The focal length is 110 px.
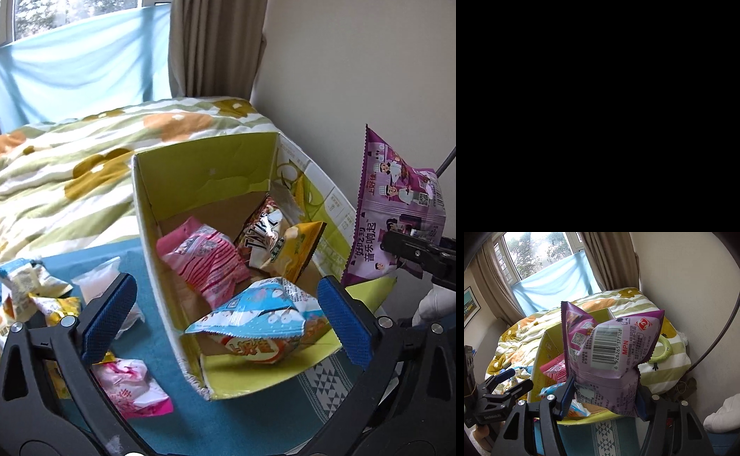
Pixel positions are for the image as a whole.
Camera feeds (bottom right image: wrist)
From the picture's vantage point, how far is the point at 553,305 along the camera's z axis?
1321 mm

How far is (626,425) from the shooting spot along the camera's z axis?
0.21 metres

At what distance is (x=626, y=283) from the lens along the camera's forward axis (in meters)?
1.14

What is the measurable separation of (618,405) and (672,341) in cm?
57.9

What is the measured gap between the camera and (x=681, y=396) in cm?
50.2

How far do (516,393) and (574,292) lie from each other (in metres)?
1.46

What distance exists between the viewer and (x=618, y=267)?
3.190 feet

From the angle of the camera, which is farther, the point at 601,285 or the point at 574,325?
the point at 601,285

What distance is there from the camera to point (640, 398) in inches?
3.16

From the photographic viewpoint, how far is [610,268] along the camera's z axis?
97.0 cm

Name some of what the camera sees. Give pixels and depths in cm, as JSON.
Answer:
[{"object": "purple snack bag", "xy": [610, 351], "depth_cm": 8.0}]

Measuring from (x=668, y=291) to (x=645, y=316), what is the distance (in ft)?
2.76

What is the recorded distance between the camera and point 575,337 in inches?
3.55

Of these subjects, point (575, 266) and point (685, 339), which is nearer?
point (685, 339)

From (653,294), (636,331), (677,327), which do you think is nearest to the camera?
(636,331)

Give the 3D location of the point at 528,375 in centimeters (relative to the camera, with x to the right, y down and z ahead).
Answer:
(-32.7, 11.5, 37.8)

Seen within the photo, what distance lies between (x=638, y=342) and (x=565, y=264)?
4.781ft

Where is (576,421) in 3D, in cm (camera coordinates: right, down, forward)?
(-4.7, 12.9, 15.4)
